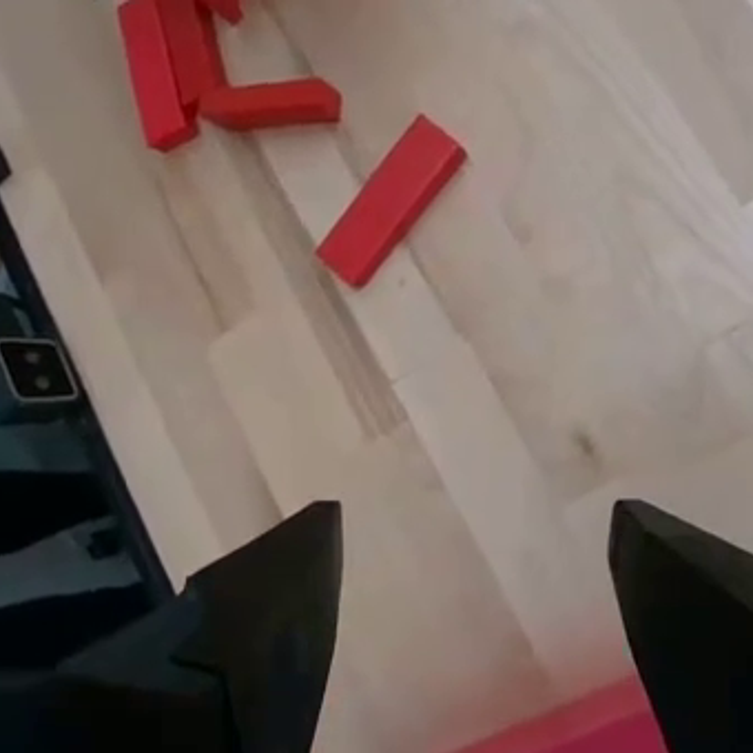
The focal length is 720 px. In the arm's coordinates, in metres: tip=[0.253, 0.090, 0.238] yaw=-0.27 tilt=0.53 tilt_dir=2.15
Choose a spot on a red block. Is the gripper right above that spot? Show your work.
Red block: pixel (426, 156)
Going straight down, the gripper lands at: (648, 434)
Error right in the image ≈ -0.103 m
Error up in the image ≈ 0.136 m
Image right, in the arm's axes = (cos(yaw), sin(yaw)) = (cos(-0.27), sin(-0.27)) = (0.964, -0.267)
Image up, in the arm's axes = (-sin(yaw), cos(yaw)) = (0.267, 0.964)
Move = error right * image right + error up * image up = -0.103 * (0.964, -0.267) + 0.136 * (0.267, 0.964) = (-0.063, 0.159) m
New position = tip + move = (0.253, 0.090) + (-0.063, 0.159) = (0.190, 0.249) m
Distance to move = sqrt((-0.063)^2 + 0.159^2) = 0.171 m
Lined up (within 0.02 m)? 0.171 >= 0.02, so no
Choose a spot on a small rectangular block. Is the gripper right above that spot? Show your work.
Small rectangular block: pixel (171, 125)
Going straight down, the gripper lands at: (648, 434)
Error right in the image ≈ -0.260 m
Error up in the image ≈ 0.173 m
Image right, in the arm's axes = (cos(yaw), sin(yaw)) = (cos(-0.27), sin(-0.27)) = (0.964, -0.267)
Image up, in the arm's axes = (-sin(yaw), cos(yaw)) = (0.267, 0.964)
Move = error right * image right + error up * image up = -0.260 * (0.964, -0.267) + 0.173 * (0.267, 0.964) = (-0.204, 0.236) m
New position = tip + move = (0.253, 0.090) + (-0.204, 0.236) = (0.049, 0.326) m
Distance to move = sqrt((-0.204)^2 + 0.236^2) = 0.312 m
Lined up (within 0.02 m)? 0.312 >= 0.02, so no
